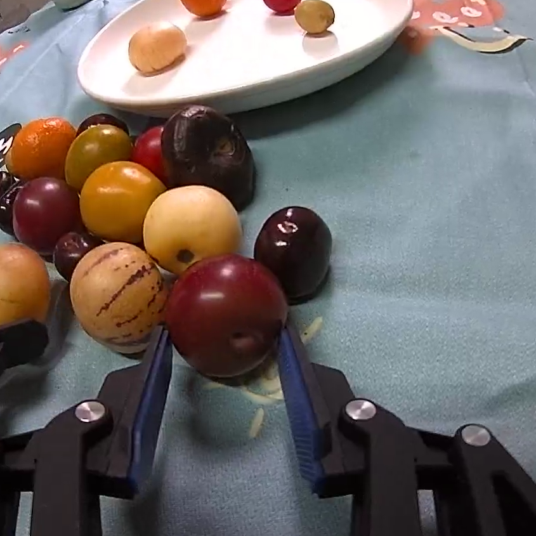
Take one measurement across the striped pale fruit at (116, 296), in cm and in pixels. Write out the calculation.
Real size ~ 3.7 cm
Edges: (92, 338), (144, 250)
Size in pixels = sqrt((144 - 92)**2 + (338 - 250)**2) = 102 px
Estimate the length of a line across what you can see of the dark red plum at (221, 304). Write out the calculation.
Real size ~ 3.8 cm
Edges: (202, 260), (251, 371)
Size in pixels = sqrt((251 - 202)**2 + (371 - 260)**2) = 121 px
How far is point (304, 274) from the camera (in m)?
0.130
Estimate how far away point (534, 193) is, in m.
0.134
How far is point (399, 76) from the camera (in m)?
0.206
